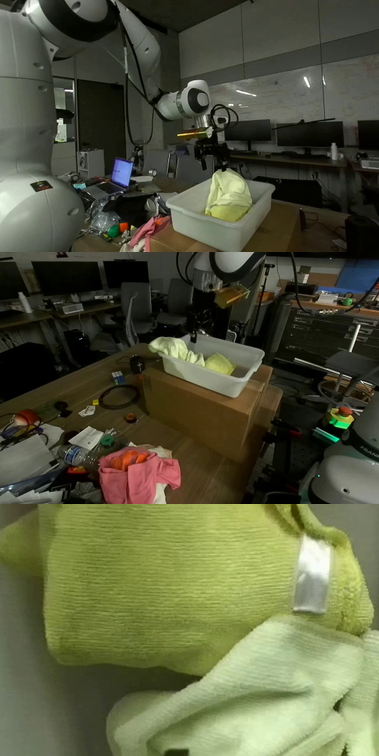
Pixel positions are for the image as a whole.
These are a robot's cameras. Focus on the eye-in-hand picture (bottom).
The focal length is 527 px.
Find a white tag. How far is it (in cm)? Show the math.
Location: (313, 575)
Edges: (309, 612), (317, 540)
Apparent size = √((317 - 309)² + (612 - 540)²) = 72 px
Physical size ≈ 3.5 cm
Distance from the camera = focal length · physical size / apparent size = 527 · 3.5 / 72 = 25.6 cm
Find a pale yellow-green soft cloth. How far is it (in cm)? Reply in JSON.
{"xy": [274, 722], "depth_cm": 27.5}
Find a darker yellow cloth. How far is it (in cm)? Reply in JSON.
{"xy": [174, 556], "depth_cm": 24.8}
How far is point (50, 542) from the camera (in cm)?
25.1
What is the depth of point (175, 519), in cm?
24.4
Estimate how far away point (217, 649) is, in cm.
27.1
